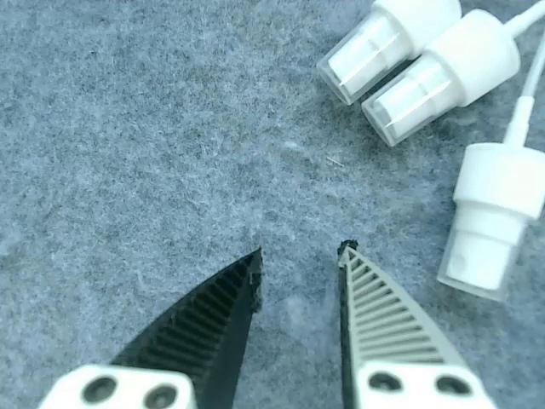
**Question:** As seen in the photo, which lies farther from the camera: the surface at (516, 323) or the surface at (91, 250)?
**Answer:** The surface at (91, 250).

**Question:** Please identify which of the surface at (62, 239) and the surface at (319, 121) is nearest the camera.
**Answer:** The surface at (319, 121).

**Question:** Tell me how far into the scene the surface at (224, 235) sits, measured from the camera.
**Answer:** 13.6 cm.

**Question:** Looking at this photo, what's the depth of the surface at (294, 83)?
**Answer:** 13.4 cm.

